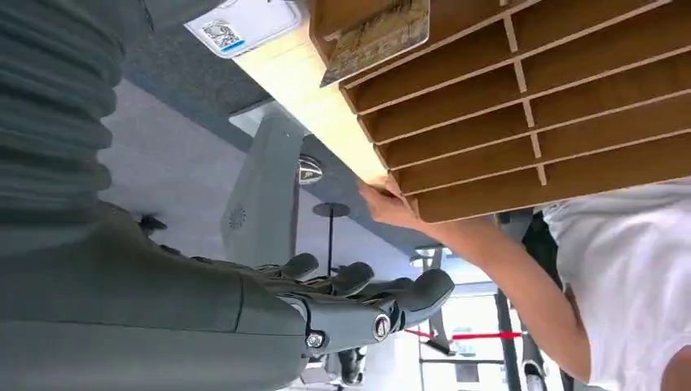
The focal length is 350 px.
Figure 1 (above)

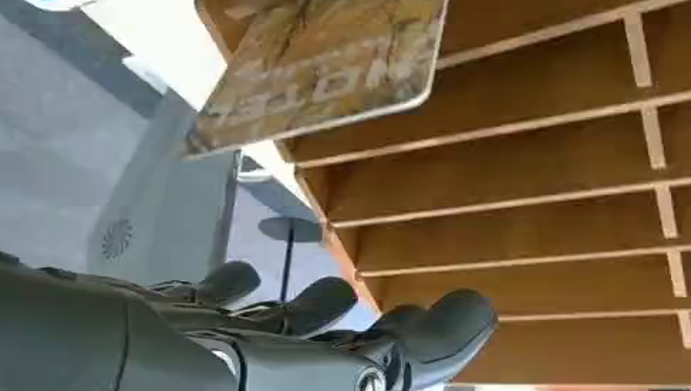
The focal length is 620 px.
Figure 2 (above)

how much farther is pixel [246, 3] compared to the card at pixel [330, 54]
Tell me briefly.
Approximately 3.6cm.
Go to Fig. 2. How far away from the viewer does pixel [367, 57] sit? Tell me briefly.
Pixel [367, 57] sits about 11.7cm away.
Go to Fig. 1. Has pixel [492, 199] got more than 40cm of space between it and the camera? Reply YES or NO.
NO.
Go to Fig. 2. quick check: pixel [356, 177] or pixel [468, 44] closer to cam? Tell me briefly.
Going with pixel [468, 44].
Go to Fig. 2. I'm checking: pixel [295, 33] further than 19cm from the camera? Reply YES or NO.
NO.
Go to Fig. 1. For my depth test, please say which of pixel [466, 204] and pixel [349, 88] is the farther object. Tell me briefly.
That's pixel [466, 204].
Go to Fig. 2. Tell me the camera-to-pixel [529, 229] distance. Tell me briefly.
Looks like 20.2cm.
